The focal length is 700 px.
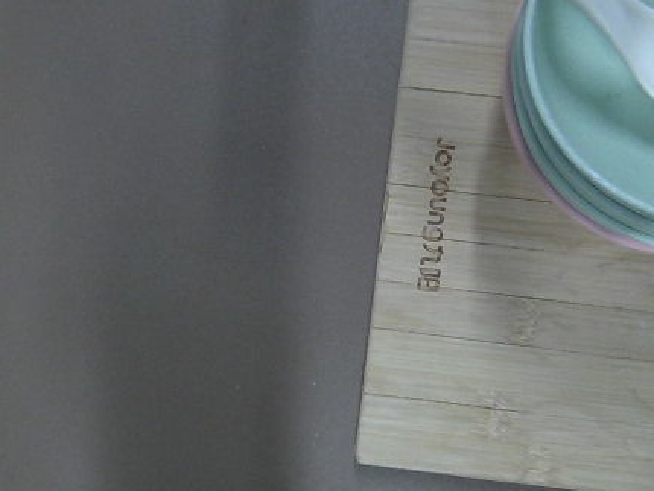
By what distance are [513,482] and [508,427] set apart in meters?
0.031

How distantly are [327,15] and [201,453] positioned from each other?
22.1 centimetres

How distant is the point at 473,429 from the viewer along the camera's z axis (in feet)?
1.067

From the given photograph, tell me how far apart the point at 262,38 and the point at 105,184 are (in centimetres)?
10.4

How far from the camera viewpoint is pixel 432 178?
327 mm

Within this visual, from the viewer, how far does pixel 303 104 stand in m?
0.341

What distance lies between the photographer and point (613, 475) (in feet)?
1.057

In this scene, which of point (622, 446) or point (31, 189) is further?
point (31, 189)

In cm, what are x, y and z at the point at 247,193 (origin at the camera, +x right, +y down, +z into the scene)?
(-3.9, -2.5, 34.2)

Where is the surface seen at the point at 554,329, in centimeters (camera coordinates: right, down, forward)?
(10.6, 3.9, 32.4)

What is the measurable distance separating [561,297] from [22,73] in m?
0.280

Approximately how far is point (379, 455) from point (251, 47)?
0.204 m

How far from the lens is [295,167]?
13.42 inches

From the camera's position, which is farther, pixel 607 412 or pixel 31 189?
pixel 31 189

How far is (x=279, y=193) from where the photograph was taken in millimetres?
341

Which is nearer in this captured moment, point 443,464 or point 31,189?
point 443,464

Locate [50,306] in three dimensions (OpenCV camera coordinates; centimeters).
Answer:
(-13.5, 3.0, 34.6)

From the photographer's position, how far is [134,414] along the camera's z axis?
34.3 cm

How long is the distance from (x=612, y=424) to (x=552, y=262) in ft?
0.266

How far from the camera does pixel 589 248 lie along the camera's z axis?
32.4 cm

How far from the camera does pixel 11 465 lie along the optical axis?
34.5cm
